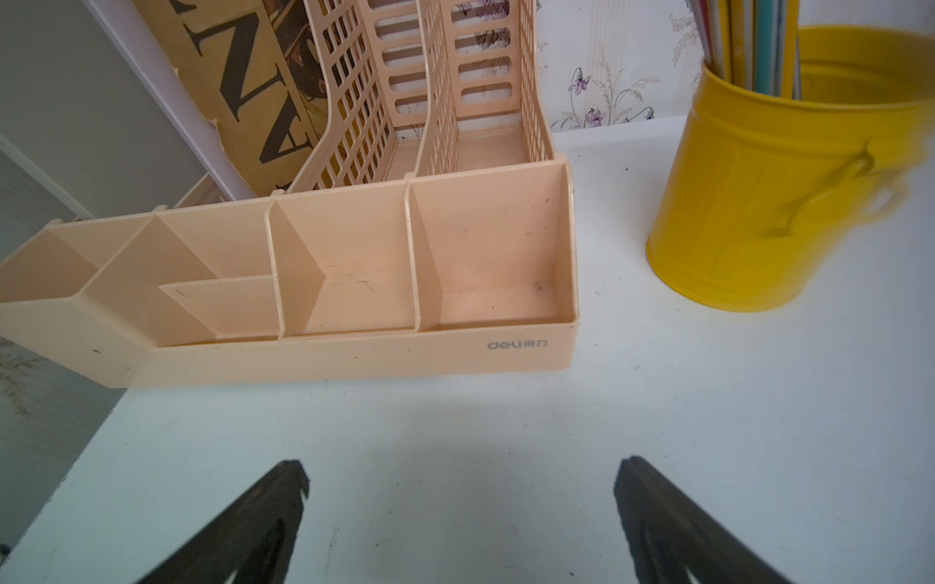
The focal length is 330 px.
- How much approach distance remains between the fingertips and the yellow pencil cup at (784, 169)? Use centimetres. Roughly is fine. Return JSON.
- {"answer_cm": 9}
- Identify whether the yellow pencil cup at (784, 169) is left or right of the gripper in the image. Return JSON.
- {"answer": "right"}
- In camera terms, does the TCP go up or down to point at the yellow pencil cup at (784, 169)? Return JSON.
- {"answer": "up"}
